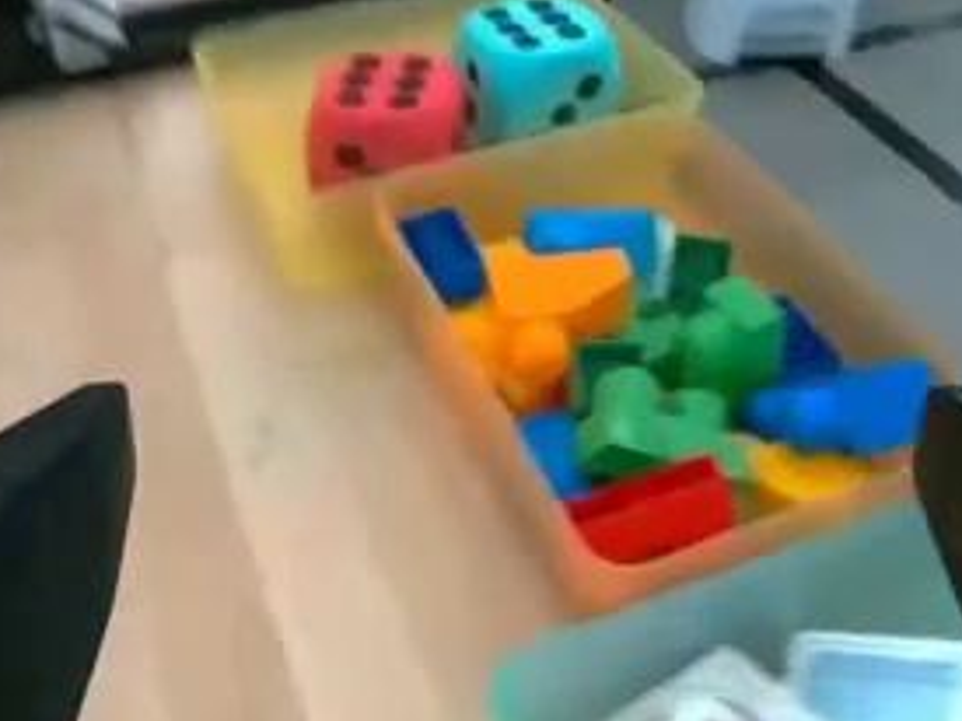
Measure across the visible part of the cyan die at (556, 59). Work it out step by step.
Physical span ≈ 8.6 cm
Edge pixels: (466, 76), (617, 48)
Span in the image = √((617 − 466)² + (76 − 48)²) = 154 px
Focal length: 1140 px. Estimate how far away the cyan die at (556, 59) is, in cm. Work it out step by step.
Distance from the camera = focal length × physical span ÷ span in the image = 1140 × 8.6 ÷ 154 = 63.7 cm
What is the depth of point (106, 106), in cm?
75.2
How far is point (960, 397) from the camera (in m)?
0.10
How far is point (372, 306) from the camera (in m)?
0.59
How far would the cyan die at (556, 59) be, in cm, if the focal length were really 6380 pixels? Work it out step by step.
Distance from the camera = focal length × physical span ÷ span in the image = 6380 × 8.6 ÷ 154 = 356.3 cm
